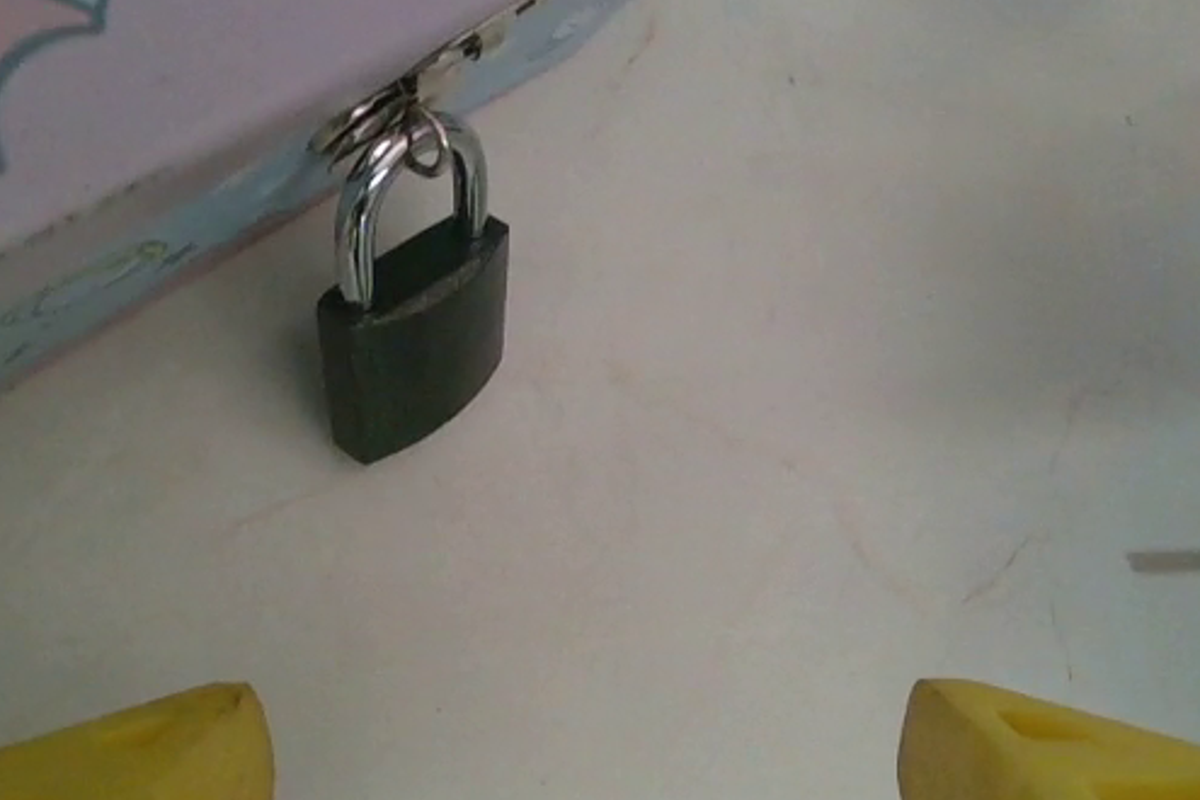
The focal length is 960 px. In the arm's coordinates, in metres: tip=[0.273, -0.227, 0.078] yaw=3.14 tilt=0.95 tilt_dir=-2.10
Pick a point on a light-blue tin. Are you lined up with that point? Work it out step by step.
Light-blue tin: at (32, 13)
Spot straight below the gripper: (358, 713)
Error right in the picture ≈ -0.057 m
Error up in the picture ≈ 0.047 m
Picture right, in the arm's axes = (cos(yaw), sin(yaw)) = (cos(3.14), sin(3.14)) = (-1.000, 0.002)
Picture up, in the arm's axes = (-sin(yaw), cos(yaw)) = (-0.002, -1.000)
Move = error right × picture right + error up × picture up = -0.057 × (-1.000, 0.002) + 0.047 × (-0.002, -1.000) = (0.057, -0.047) m
Target = tip + move = (0.273, -0.227) + (0.057, -0.047) = (0.330, -0.274) m
Distance to move = √(0.057² + (-0.047)²) = 0.074 m
Lined up (within 0.02 m)? 0.074 ≥ 0.02, so no
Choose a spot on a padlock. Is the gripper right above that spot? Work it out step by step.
Padlock: at (418, 333)
Spot straight below the gripper: (358, 713)
Error right in the picture ≈ -0.006 m (as if seen from straight overhead; perspective puts the point's pixel right of the landing spot)
Error up in the picture ≈ 0.049 m
Picture right, in the arm's axes = (cos(yaw), sin(yaw)) = (cos(3.14), sin(3.14)) = (-1.000, 0.002)
Picture up, in the arm's axes = (-sin(yaw), cos(yaw)) = (-0.002, -1.000)
Move = error right × picture right + error up × picture up = -0.006 × (-1.000, 0.002) + 0.049 × (-0.002, -1.000) = (0.006, -0.049) m
Target = tip + move = (0.273, -0.227) + (0.006, -0.049) = (0.279, -0.276) m
Distance to move = √(0.006² + (-0.049)²) = 0.049 m
Lined up (within 0.02 m)? 0.049 ≥ 0.02, so no
